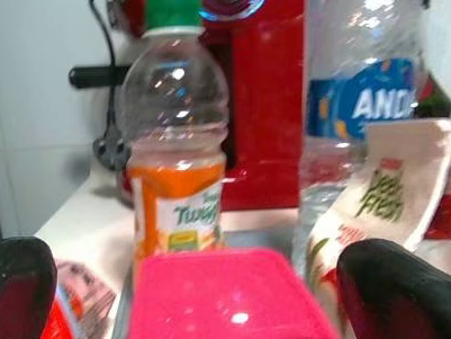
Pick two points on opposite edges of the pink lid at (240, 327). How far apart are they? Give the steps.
True span ≈ 6.8 cm
Edge pixels: (129, 333), (329, 323)
Span in the image = √((329 − 129)² + (333 − 323)²) = 200 px
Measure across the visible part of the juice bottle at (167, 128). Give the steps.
True span ≈ 5.6 cm
Edge pixels: (122, 128), (226, 128)
Span in the image = 226 − 122 = 104 px
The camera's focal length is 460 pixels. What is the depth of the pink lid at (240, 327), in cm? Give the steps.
Depth = focal length × true span ÷ span in the image = 460 × 6.8 ÷ 200 = 15.6 cm
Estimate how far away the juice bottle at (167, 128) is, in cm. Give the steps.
Depth = focal length × true span ÷ span in the image = 460 × 5.6 ÷ 104 = 24.8 cm
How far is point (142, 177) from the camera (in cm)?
24.7
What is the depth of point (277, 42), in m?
0.436
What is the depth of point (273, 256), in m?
0.204
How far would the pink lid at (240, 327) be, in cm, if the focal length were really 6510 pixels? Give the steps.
Depth = focal length × true span ÷ span in the image = 6510 × 6.8 ÷ 200 = 221.3 cm
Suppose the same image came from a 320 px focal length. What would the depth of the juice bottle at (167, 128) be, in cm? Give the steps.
Depth = focal length × true span ÷ span in the image = 320 × 5.6 ÷ 104 = 17.2 cm
